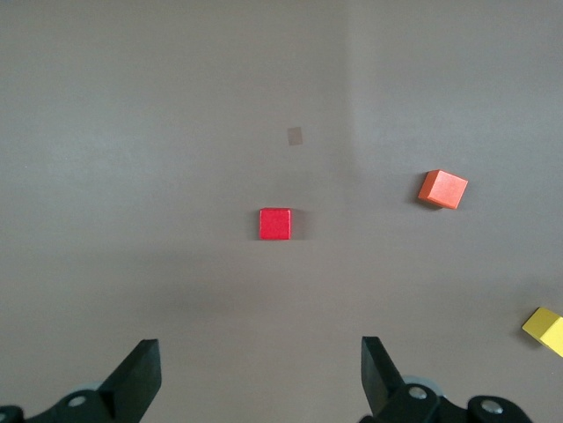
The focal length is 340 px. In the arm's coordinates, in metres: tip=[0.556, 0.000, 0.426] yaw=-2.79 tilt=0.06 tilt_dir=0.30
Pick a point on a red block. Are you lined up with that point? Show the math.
Red block: pixel (274, 219)
Going straight down, the gripper lands at: (294, 229)
Offset right in the picture ≈ -0.030 m
Offset up in the picture ≈ 0.022 m
Picture right, in the arm's axes = (cos(yaw), sin(yaw)) = (cos(-2.79), sin(-2.79)) = (-0.939, -0.344)
Picture up, in the arm's axes = (-sin(yaw), cos(yaw)) = (0.344, -0.939)
Move = offset right · picture right + offset up · picture up = -0.030 · (-0.939, -0.344) + 0.022 · (0.344, -0.939) = (0.036, -0.010) m
New position = tip + move = (0.556, 0.000) + (0.036, -0.010) = (0.592, -0.010) m
Length of the move = √(0.036² + (-0.010)²) = 0.037 m
Lined up (within 0.02 m)? 0.037 ≥ 0.02, so no
